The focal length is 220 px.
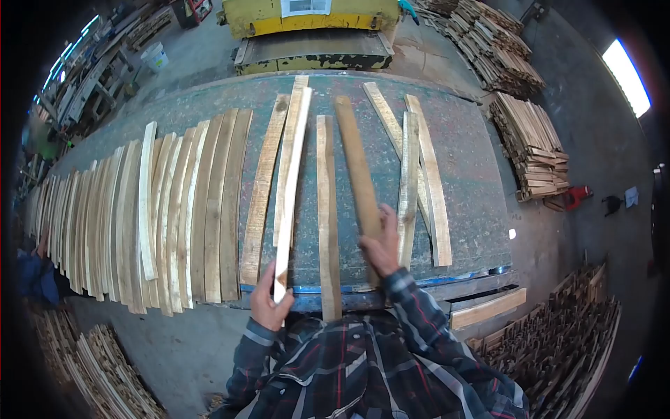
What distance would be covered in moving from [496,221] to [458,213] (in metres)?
0.180

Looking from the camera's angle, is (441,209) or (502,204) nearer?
(441,209)

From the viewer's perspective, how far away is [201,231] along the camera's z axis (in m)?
0.472

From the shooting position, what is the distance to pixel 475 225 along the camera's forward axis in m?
0.583

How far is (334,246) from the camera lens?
1.685ft

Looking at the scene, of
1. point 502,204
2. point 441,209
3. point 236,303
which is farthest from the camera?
point 502,204

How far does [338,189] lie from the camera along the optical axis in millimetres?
556

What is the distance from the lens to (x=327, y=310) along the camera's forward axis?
1.558 ft

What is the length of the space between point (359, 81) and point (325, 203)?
1.522ft

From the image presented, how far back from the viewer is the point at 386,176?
577 millimetres

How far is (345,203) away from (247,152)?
314mm

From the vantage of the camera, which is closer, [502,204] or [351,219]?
[351,219]

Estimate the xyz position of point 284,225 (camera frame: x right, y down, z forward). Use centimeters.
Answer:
(-11.0, 1.2, 41.3)

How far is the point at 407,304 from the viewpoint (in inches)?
15.28

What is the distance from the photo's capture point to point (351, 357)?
26.8 cm

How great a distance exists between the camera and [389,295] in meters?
0.416

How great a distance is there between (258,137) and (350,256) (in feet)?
1.381

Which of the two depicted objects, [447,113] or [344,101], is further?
[447,113]

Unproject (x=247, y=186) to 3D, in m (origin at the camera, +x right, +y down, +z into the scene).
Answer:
(-0.247, -0.087, 0.530)

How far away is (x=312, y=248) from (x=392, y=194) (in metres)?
0.254

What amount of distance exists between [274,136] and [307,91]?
0.155 m

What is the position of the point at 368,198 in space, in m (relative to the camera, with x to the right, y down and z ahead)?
(0.065, -0.049, 0.514)

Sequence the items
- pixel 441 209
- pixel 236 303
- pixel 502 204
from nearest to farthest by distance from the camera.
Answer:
pixel 236 303 < pixel 441 209 < pixel 502 204
